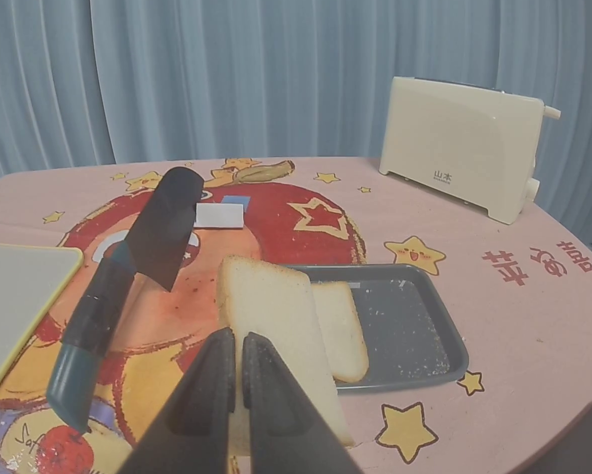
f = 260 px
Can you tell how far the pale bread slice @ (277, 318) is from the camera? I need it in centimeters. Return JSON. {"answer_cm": 10.4}
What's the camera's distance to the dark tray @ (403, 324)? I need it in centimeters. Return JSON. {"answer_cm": 19.2}
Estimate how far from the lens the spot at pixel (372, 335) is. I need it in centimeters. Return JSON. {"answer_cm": 18.3}
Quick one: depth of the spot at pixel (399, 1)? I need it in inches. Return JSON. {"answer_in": 26.9}
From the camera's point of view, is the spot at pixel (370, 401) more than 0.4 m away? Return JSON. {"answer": false}
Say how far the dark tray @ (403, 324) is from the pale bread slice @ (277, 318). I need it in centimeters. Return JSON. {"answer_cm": 12.9}
